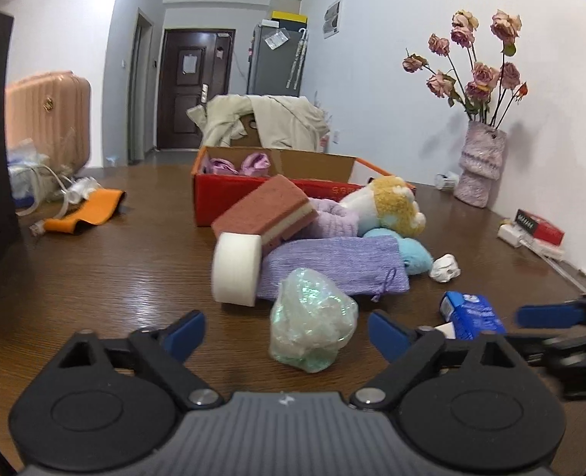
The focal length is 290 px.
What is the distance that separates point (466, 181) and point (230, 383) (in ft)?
2.645

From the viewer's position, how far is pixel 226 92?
411.7 centimetres

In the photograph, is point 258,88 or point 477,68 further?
point 258,88

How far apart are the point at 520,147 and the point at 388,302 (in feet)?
2.356

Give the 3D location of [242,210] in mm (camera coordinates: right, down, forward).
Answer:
(-54, -30, 300)

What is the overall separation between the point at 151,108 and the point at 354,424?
15.786ft

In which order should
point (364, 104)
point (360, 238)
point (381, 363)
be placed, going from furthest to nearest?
point (364, 104), point (360, 238), point (381, 363)

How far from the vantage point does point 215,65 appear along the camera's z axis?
3860mm

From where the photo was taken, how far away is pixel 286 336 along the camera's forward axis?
170 mm

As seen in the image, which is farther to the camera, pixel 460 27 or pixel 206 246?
pixel 460 27

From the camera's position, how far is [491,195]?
0.722m

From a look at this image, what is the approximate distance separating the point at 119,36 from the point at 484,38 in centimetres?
304.2

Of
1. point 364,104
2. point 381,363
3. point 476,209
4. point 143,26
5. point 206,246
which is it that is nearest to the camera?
point 381,363

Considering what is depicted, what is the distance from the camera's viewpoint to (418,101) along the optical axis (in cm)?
103.8

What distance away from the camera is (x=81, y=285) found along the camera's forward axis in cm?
21.8

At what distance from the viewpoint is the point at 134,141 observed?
338.1cm

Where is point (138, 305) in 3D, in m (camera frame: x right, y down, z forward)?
(-0.132, 0.057, 0.215)

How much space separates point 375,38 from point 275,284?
1.654 metres

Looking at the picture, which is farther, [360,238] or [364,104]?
[364,104]

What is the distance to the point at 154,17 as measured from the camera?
2792mm

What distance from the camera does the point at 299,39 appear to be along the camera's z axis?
251.7 cm

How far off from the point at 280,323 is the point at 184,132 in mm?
4770

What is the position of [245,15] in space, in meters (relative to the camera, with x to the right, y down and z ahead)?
(-0.742, -3.569, 3.494)
